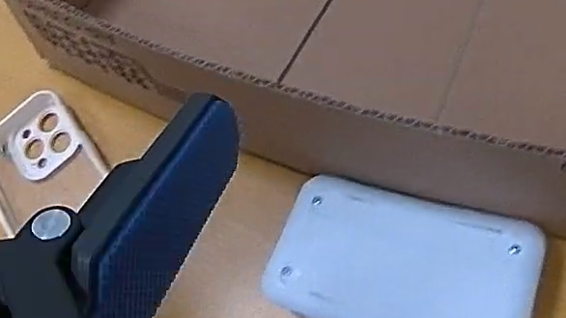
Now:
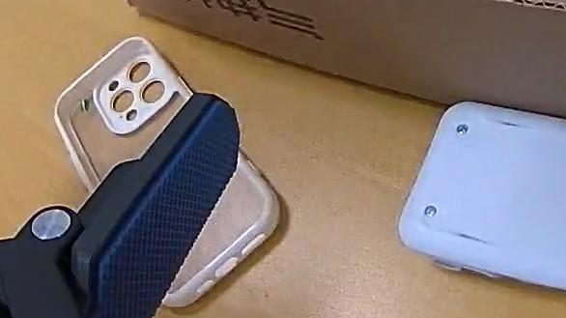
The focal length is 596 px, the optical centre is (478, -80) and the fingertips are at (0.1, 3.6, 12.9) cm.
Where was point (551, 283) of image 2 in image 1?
out of view
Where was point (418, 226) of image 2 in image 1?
[277, 283]
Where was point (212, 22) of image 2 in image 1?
[110, 83]
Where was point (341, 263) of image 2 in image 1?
[217, 307]
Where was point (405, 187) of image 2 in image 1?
[269, 247]
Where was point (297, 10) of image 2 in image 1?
[179, 86]
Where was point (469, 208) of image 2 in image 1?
[321, 271]
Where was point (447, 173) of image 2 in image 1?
[303, 239]
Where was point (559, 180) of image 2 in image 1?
[399, 253]
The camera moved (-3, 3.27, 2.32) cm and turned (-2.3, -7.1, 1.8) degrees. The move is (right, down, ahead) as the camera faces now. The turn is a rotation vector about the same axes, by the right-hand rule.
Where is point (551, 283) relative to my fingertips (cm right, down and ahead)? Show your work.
Match in image 1: out of view, so can't triangulate
Estimated depth ~ 16.6 cm
Right of the camera ~ 2.4 cm
Down from the camera ~ 11.8 cm
From the fingertips = (right, down, depth) - fingertips = (2.4, 11.8, 16.6) - (0.1, 3.6, 12.9) = (2.3, 8.2, 3.7) cm
Between the fingers? no
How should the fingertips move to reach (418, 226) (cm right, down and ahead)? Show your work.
Match in image 1: (277, 283)
Lens distortion: too large to triangulate
Estimated depth ~ 18.4 cm
Right of the camera ~ -2.0 cm
Down from the camera ~ 10.5 cm
From the fingertips = (right, down, depth) - fingertips = (-2.0, 10.5, 18.4) - (0.1, 3.6, 12.9) = (-2.1, 6.9, 5.5) cm
Between the fingers? no
